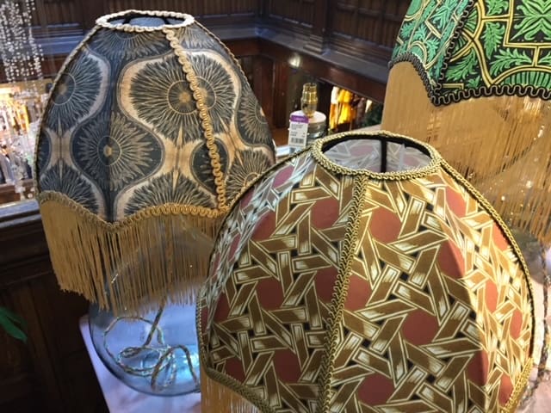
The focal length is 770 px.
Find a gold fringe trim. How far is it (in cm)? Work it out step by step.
Location: (128, 255)
Opposite edges: (49, 247), (207, 264)
Size in the image = √((207 - 49)² + (264 - 247)²) = 159 px
Actual size ≈ 22.3 cm
Depth = focal length × actual size / size in the image = 770 × 22.3 / 159 = 108.0 cm
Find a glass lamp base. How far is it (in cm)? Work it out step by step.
Location: (150, 348)
Opposite edges: (89, 325), (199, 368)
Size in the image = √((199 - 89)² + (368 - 325)²) = 118 px
Actual size ≈ 21.5 cm
Depth = focal length × actual size / size in the image = 770 × 21.5 / 118 = 140.3 cm
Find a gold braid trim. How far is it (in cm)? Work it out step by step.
Location: (202, 116)
Opposite edges: (171, 30), (226, 209)
Size in the image = √((226 - 171)² + (209 - 30)²) = 187 px
Actual size ≈ 25.4 cm
Depth = focal length × actual size / size in the image = 770 × 25.4 / 187 = 104.6 cm
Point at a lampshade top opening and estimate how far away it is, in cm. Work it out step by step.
Location: (378, 155)
Opposite edges: (320, 151), (437, 159)
Size in the image = √((437 - 320)² + (159 - 151)²) = 117 px
Actual size ≈ 14.2 cm
Depth = focal length × actual size / size in the image = 770 × 14.2 / 117 = 93.5 cm
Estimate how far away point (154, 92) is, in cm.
102.5
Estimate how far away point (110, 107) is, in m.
1.016
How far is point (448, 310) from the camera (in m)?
0.797
